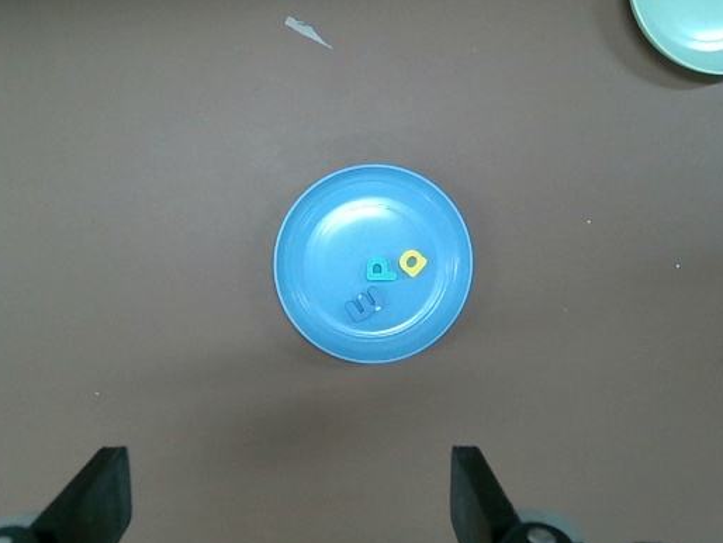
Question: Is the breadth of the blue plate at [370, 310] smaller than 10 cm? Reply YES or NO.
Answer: NO

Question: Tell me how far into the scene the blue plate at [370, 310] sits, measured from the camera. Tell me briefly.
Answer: The blue plate at [370, 310] sits about 55.5 cm away.

